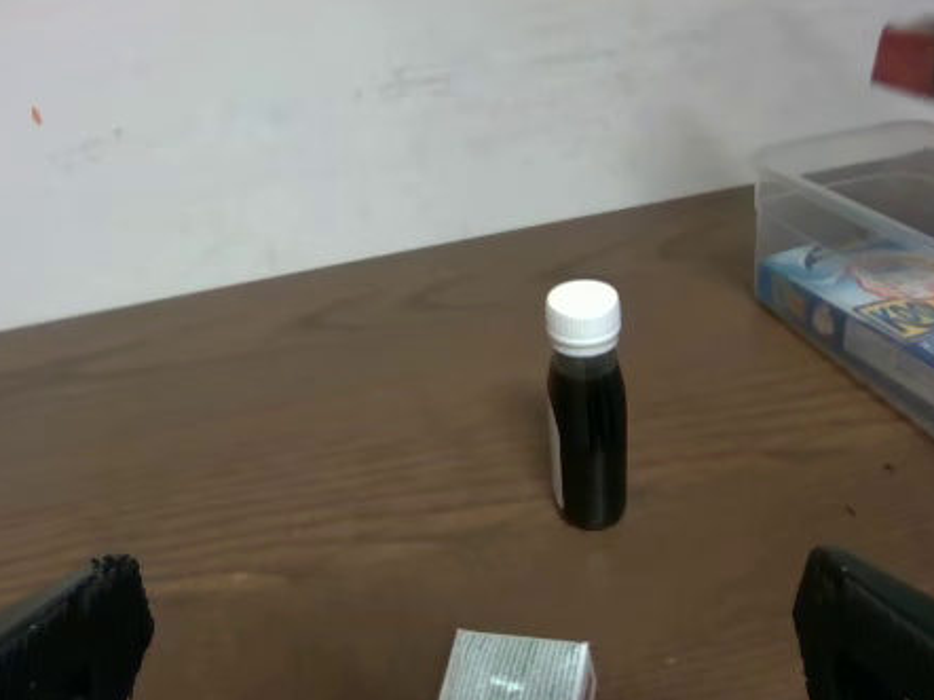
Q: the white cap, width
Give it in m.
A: From the image, the width of the white cap is estimated at 0.030 meters.
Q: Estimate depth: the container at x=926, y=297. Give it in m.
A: The distance from the camera to the container at x=926, y=297 is 0.319 meters.
